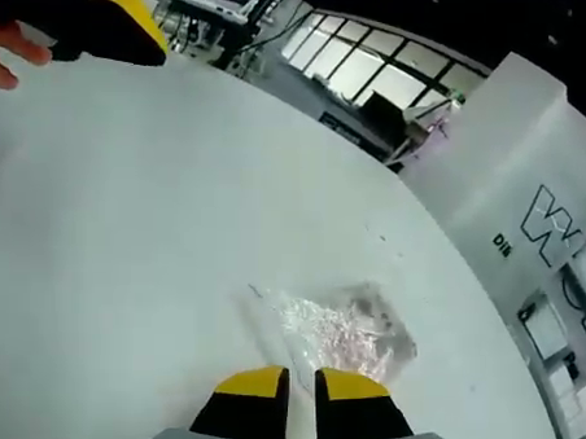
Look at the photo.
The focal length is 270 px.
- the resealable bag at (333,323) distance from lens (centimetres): 18.0
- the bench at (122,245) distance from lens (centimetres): 12.3
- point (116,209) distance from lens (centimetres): 13.6
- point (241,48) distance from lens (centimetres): 63.3
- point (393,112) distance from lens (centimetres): 329.4
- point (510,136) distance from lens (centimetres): 189.6
